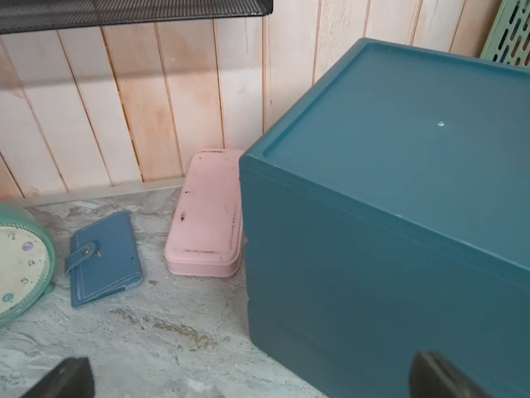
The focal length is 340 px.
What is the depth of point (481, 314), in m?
0.162
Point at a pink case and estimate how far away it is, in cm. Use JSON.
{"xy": [204, 246], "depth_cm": 39.3}
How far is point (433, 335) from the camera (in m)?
0.188
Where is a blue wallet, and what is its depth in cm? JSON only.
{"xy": [103, 266], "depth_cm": 39.4}
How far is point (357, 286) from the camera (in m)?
0.202
